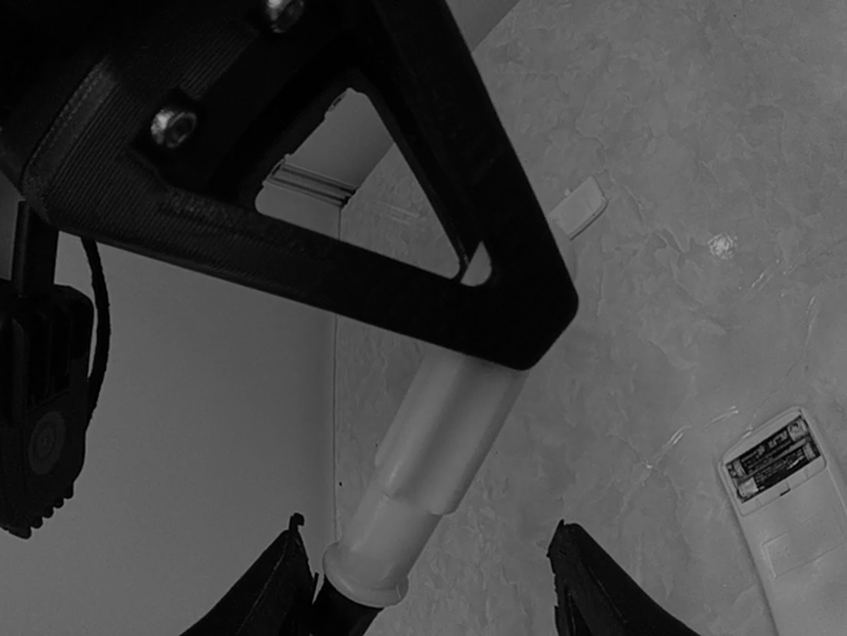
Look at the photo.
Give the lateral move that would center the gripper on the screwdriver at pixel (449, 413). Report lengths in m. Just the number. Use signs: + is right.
0.003
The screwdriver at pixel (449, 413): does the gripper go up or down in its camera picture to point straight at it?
up
